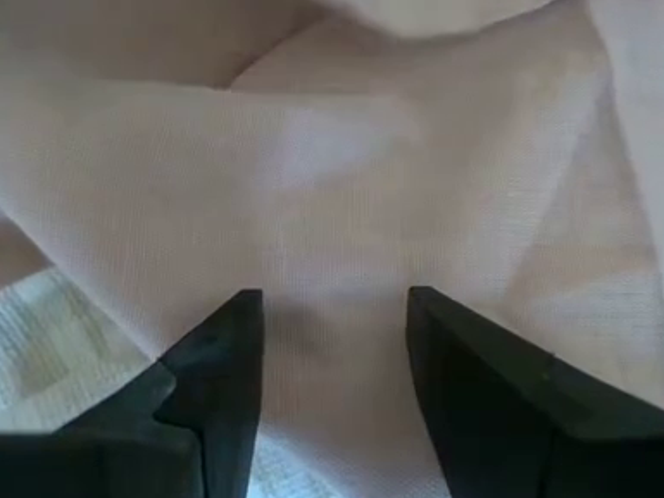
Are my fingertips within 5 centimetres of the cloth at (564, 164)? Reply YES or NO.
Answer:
NO
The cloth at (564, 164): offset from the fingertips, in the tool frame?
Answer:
right 5.5 centimetres, up 2.3 centimetres, forward 3.3 centimetres
